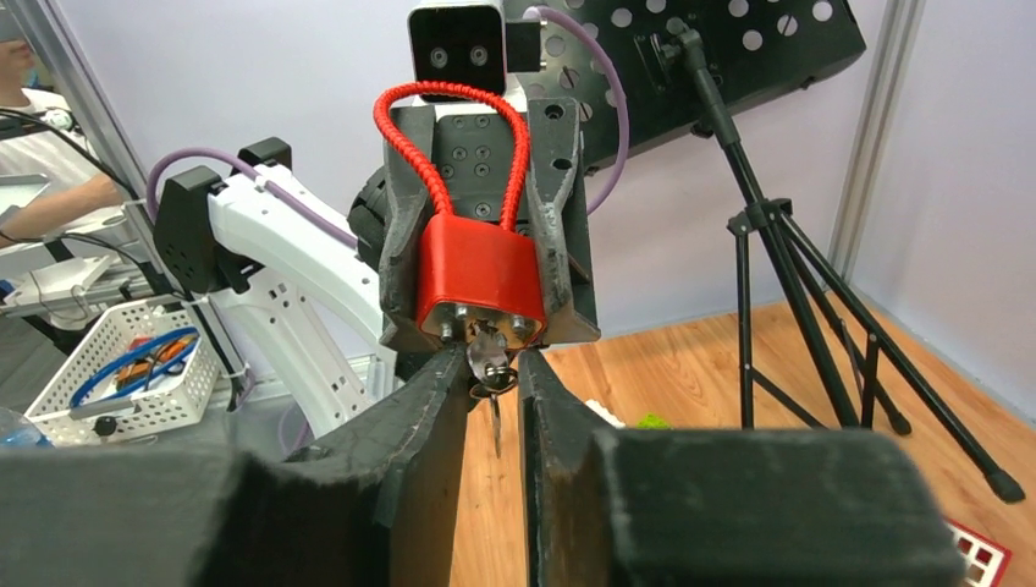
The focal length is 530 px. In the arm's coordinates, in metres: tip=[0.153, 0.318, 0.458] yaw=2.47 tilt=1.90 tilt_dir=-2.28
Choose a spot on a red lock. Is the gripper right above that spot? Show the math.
Red lock: pixel (480, 268)
Where the gripper would land: (491, 354)
Gap right in the image ≈ 0.000 m
Gap up in the image ≈ 0.003 m
Image right, in the arm's axes = (cos(yaw), sin(yaw)) = (cos(2.47), sin(2.47)) = (-0.783, 0.622)
Image up, in the arm's axes = (-sin(yaw), cos(yaw)) = (-0.622, -0.783)
Move = gap right × image right + gap up × image up = 0.000 × (-0.783, 0.622) + 0.003 × (-0.622, -0.783) = (-0.002, -0.002) m
New position = tip + move = (0.153, 0.318) + (-0.002, -0.002) = (0.151, 0.316) m
Length of the move = √((-0.002)² + (-0.002)²) = 0.003 m
Lined up (within 0.02 m)? 0.003 < 0.02, so yes
